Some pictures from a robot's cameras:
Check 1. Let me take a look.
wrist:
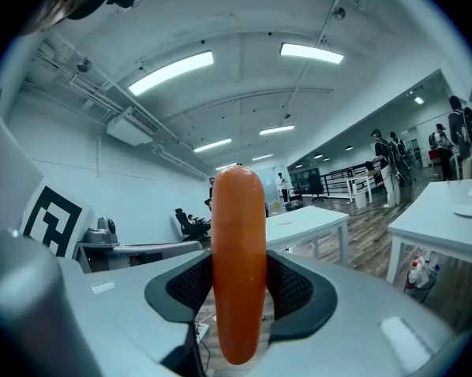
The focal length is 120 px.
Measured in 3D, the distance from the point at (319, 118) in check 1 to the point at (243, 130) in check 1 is 2.80 metres.
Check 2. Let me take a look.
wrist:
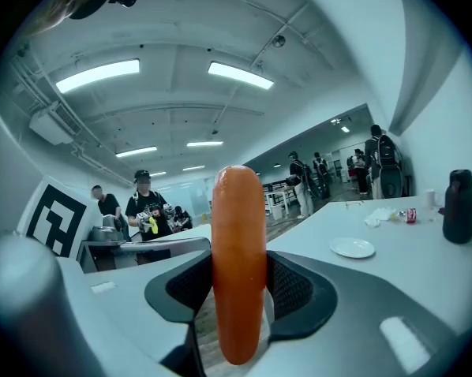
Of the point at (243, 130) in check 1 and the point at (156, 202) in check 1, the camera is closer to the point at (156, 202) in check 1.
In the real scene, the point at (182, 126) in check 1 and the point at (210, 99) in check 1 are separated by 1.31 metres, point to point.
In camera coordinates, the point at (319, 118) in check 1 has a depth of 3.25 metres.
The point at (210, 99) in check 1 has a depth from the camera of 2.37 metres.
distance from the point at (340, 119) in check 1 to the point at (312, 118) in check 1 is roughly 1.29 metres
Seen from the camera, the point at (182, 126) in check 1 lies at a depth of 3.19 metres.
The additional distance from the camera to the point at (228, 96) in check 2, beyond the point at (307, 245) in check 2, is 2.12 metres.
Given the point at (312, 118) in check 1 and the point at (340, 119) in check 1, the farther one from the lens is the point at (312, 118) in check 1.
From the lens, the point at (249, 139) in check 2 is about 4.37 metres away.
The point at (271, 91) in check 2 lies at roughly 2.51 metres from the camera.
